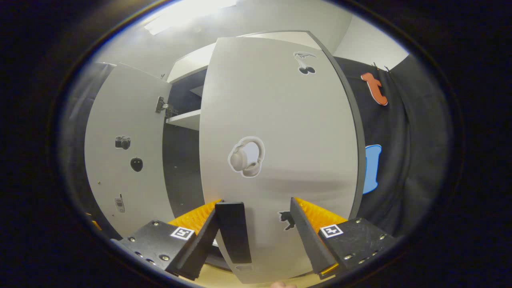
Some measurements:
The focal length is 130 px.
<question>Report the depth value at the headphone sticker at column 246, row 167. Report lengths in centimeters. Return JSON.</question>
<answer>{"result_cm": 16.8}</answer>
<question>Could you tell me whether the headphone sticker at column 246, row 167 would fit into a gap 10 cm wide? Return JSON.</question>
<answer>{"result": true}</answer>
